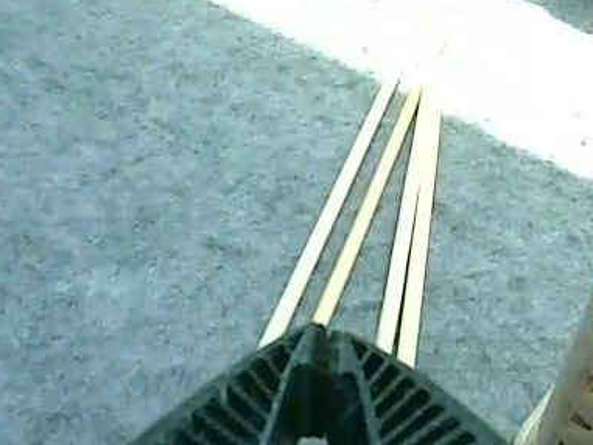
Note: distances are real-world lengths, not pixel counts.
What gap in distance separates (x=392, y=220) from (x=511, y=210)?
0.04 meters

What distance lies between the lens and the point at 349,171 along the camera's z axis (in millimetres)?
267

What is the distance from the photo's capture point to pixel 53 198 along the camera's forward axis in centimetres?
26.6

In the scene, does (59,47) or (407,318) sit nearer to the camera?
(407,318)

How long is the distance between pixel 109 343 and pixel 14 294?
3.9 cm

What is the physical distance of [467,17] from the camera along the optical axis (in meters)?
0.34

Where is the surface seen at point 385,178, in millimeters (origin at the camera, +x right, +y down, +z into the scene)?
(34, -17, 264)

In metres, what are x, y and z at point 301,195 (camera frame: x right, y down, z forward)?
(0.002, -0.010, 0.262)

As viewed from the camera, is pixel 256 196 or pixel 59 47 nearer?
pixel 256 196

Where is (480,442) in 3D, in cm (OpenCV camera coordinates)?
(2.5, 3.0, 9.4)

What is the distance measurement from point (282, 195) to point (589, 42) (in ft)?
0.57

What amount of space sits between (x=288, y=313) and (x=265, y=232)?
0.120 feet

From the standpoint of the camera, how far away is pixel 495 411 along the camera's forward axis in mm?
201

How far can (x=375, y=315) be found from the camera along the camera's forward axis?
0.23 meters

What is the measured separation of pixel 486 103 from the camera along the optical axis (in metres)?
0.29

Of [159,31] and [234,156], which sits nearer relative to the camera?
[234,156]

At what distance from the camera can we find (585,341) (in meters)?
0.13

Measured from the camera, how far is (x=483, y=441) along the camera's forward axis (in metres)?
0.09

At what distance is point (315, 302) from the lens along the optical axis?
0.754 ft

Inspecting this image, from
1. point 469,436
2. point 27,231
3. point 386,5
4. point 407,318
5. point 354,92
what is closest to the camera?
point 469,436

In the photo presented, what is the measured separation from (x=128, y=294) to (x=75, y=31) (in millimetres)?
157

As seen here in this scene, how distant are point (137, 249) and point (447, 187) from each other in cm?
11.4

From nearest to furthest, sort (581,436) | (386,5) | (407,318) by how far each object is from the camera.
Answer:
(581,436) → (407,318) → (386,5)
